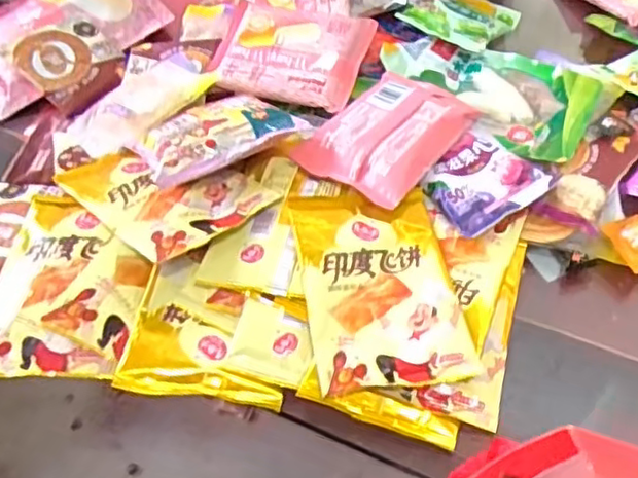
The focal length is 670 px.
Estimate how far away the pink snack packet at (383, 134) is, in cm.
54.5
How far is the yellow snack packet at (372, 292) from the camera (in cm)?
46.5
